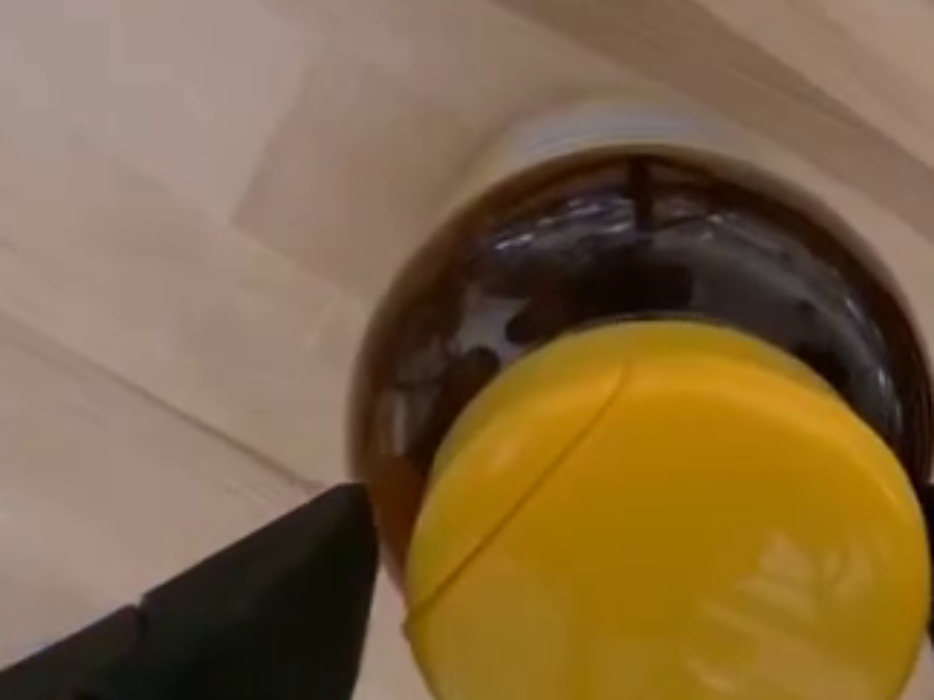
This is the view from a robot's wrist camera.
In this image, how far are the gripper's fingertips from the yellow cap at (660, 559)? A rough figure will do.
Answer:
Roughly 0.03m.
